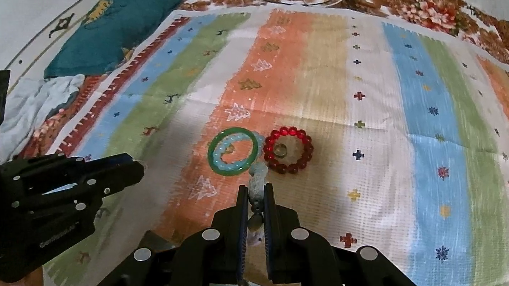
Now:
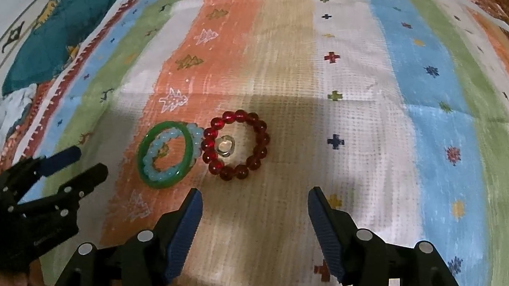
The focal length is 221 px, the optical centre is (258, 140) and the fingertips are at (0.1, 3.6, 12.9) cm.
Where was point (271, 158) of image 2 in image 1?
[313, 161]
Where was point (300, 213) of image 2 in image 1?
[331, 200]
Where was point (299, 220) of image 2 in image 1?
[330, 204]
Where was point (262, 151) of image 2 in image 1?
[308, 156]
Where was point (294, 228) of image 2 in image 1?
[327, 210]
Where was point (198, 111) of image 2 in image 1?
[259, 123]
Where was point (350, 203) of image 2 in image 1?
[365, 195]
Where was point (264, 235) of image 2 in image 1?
[305, 214]
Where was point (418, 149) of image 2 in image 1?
[415, 165]
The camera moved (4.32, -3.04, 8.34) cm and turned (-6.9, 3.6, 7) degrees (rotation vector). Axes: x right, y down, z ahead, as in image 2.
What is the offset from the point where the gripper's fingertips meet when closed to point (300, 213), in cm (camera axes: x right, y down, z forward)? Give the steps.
In image 1: (331, 200)
Lens distortion: small
With the camera's turn undone = (331, 200) rotated by (6.9, -3.6, -7) degrees = (319, 163)
Disparity in y = 163 - 213 = -50 px
Pixels from centre = 163 - 140 = 23 px
Depth = (focal length * move down - pixels from centre * move ahead) / disparity = (221 * (-3.04) - 23 * 8.34) / (-50) = (-671.84 - 191.82) / (-50) = -863.66 / (-50) = 17.3 cm
Right of the camera: about 3.5 cm
Down from the camera: about 6.0 cm
Offset = (right, down, depth) - fingertips = (3.5, 6.0, 17.3) - (0.1, 3.6, 12.9) = (3.4, 2.4, 4.4) cm
Would the fingertips close on that exact spot? no
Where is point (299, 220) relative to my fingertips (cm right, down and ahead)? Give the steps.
In image 1: (330, 204)
Lens distortion: small
With the camera's turn undone = (330, 204) rotated by (6.9, -3.6, -7) degrees = (319, 167)
Disparity in y = 167 - 220 = -53 px
Pixels from centre = 167 - 140 = 27 px
Depth = (focal length * move down - pixels from centre * move ahead) / disparity = (221 * (-3.04) - 27 * 8.34) / (-53) = (-671.84 - 225.18) / (-53) = -897.02 / (-53) = 16.9 cm
Right of the camera: about 3.3 cm
Down from the camera: about 6.5 cm
Offset = (right, down, depth) - fingertips = (3.3, 6.5, 16.9) - (0.1, 3.6, 12.9) = (3.2, 2.9, 4.0) cm
Would the fingertips close on that exact spot? no
